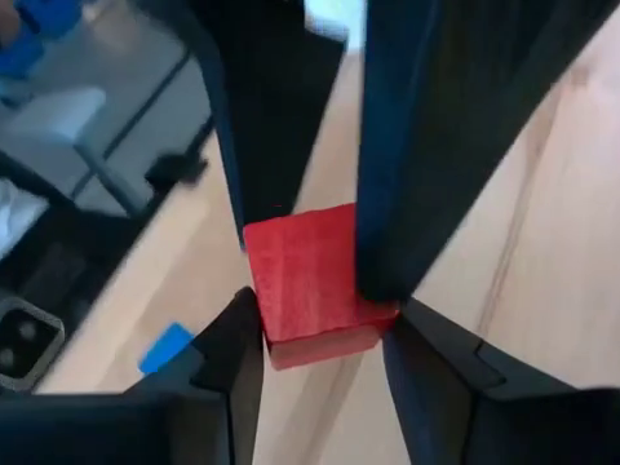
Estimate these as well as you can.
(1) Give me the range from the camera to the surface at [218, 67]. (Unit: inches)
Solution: Estimated at 4.4 in.
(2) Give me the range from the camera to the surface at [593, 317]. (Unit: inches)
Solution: Estimated at 6.9 in.
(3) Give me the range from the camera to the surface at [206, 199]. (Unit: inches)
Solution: Estimated at 11.5 in.
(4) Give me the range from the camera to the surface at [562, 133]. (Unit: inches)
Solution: Estimated at 9.0 in.
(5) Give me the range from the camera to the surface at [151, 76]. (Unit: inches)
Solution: Estimated at 82.3 in.
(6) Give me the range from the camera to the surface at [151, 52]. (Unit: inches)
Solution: Estimated at 88.5 in.
